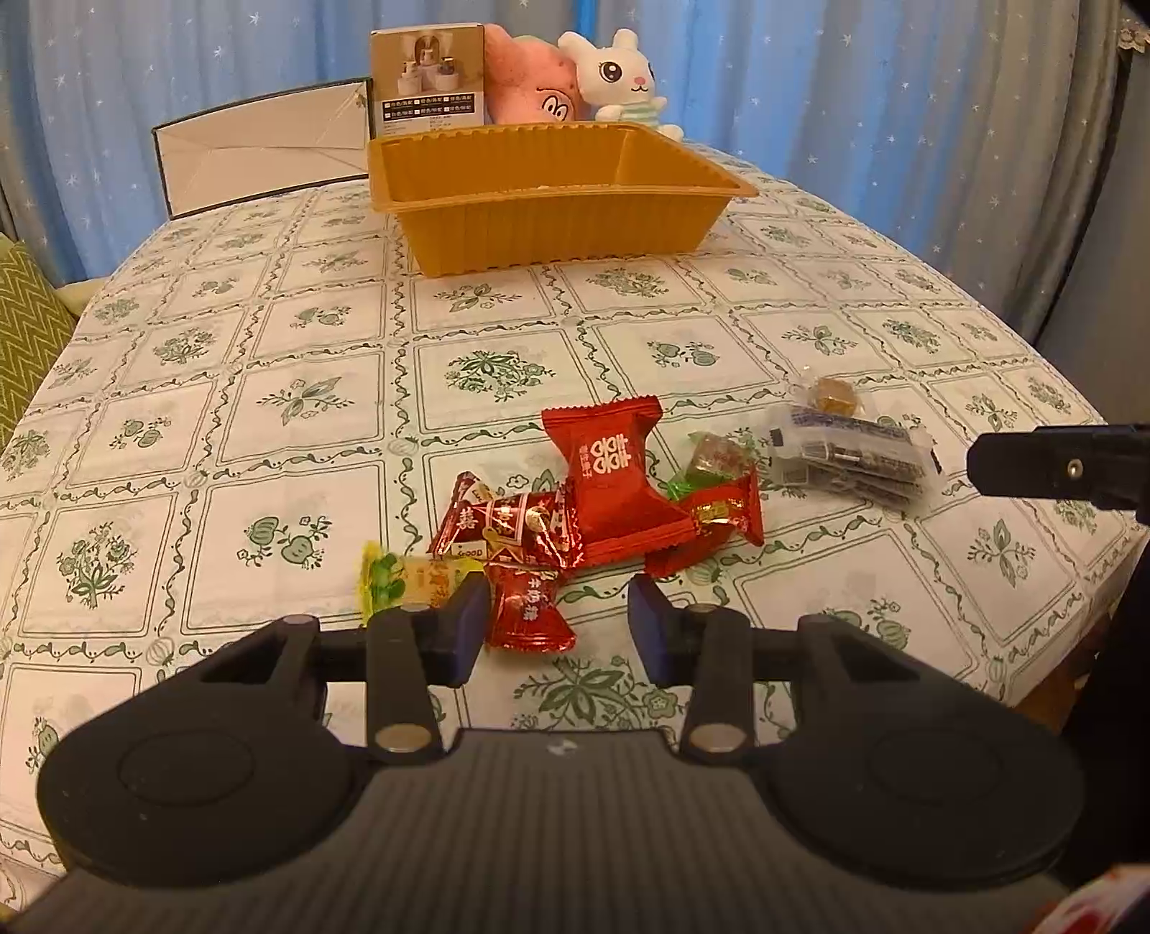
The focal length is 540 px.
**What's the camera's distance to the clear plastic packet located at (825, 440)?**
Around 206 mm.

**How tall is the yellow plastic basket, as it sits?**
Around 62 mm.

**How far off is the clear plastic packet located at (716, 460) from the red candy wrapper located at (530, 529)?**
Around 80 mm.

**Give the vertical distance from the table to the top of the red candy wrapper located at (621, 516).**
Around 31 mm.

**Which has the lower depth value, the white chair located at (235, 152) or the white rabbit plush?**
The white chair.

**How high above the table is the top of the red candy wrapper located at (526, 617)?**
Around 19 mm.

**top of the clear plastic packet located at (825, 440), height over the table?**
Around 22 mm.

